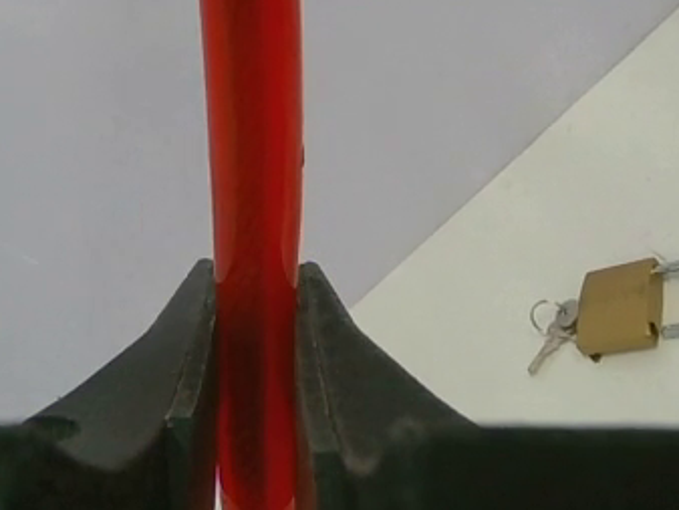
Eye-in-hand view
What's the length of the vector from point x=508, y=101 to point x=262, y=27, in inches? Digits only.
22.5

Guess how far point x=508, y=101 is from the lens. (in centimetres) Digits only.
63.5

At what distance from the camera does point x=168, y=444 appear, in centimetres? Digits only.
7.1

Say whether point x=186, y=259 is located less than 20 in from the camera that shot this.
no

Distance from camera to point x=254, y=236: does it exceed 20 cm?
no

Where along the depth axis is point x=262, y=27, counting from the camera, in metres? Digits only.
0.091

